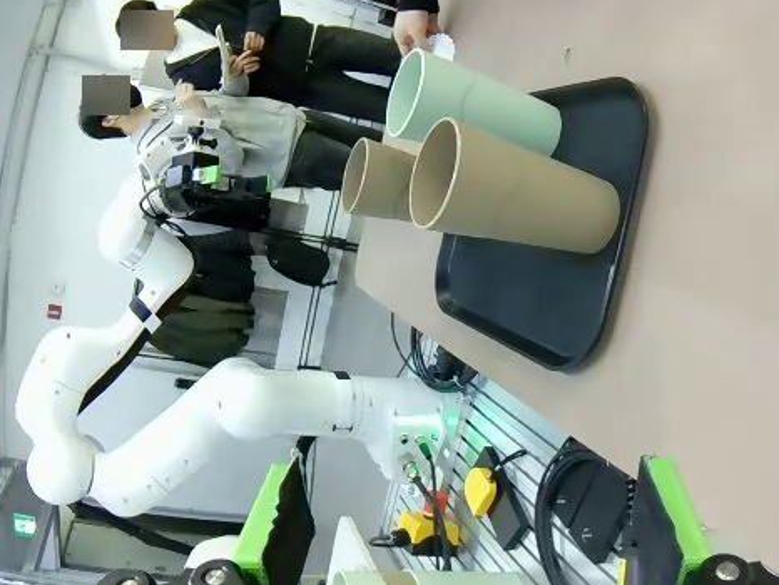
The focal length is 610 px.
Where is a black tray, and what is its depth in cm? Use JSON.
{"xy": [540, 301], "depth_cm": 57.6}
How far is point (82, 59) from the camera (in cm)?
335.9
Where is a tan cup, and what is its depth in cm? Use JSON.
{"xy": [480, 186], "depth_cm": 42.1}
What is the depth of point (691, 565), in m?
0.095
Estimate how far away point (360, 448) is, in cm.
352.2
